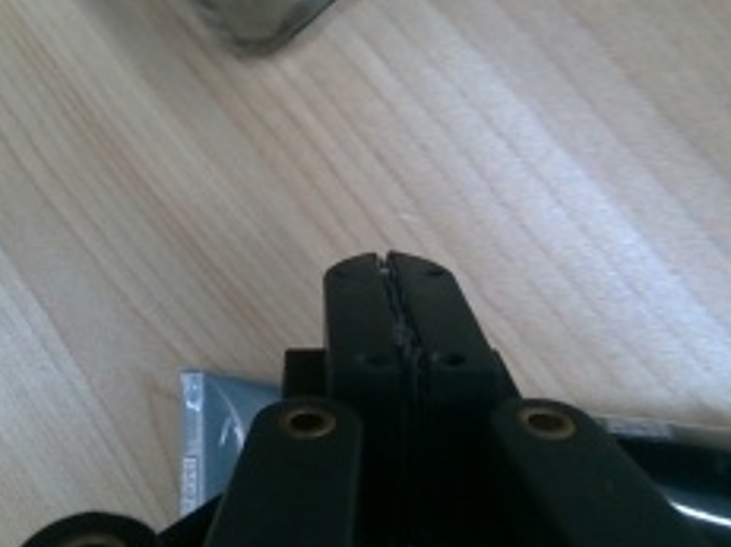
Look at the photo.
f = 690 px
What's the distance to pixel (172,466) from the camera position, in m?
about 0.164 metres

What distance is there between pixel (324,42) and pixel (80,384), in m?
about 0.103 metres

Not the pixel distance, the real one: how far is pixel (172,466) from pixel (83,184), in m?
about 0.073 metres

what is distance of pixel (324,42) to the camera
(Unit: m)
about 0.164 metres

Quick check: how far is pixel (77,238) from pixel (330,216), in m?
about 0.065 metres

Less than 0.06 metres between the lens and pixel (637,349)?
no

